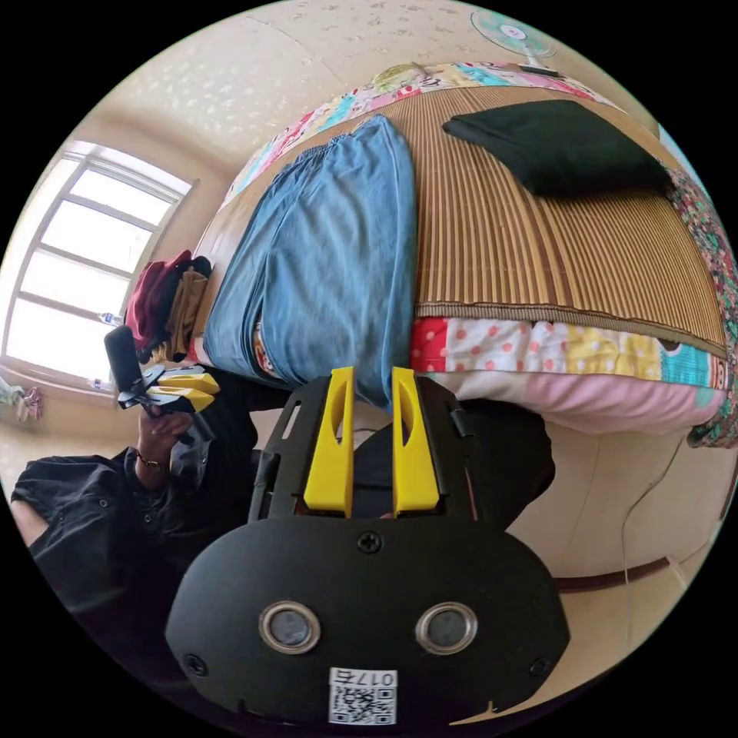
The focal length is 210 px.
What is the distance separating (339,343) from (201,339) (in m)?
0.474

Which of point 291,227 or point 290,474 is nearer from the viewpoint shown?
point 290,474

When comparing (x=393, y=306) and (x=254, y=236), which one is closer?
(x=393, y=306)

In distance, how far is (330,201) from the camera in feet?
0.973

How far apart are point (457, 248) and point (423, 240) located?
4.0 centimetres

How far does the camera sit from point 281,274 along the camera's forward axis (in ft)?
1.012

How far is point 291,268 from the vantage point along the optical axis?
29.9 centimetres

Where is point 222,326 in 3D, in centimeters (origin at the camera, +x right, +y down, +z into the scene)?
(-30.6, -10.5, 38.1)

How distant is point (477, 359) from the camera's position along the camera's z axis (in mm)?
171

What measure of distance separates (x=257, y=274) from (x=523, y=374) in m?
0.437

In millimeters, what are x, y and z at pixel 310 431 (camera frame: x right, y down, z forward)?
(-23, 21, 79)

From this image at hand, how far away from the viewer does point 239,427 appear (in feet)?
1.628

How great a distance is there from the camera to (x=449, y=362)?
181 mm

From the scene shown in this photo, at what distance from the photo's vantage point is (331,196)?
0.298 metres

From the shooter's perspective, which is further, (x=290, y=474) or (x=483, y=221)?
(x=483, y=221)

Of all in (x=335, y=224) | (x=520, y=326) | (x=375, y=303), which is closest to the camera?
(x=520, y=326)

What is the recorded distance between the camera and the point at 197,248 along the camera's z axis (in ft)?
2.851

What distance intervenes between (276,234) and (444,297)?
0.349 meters

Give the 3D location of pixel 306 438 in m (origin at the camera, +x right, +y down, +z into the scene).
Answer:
(-0.024, 0.023, 0.077)

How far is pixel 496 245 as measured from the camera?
16.4cm

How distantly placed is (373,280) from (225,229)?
880 millimetres

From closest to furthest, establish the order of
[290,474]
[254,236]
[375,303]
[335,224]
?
[290,474]
[375,303]
[335,224]
[254,236]
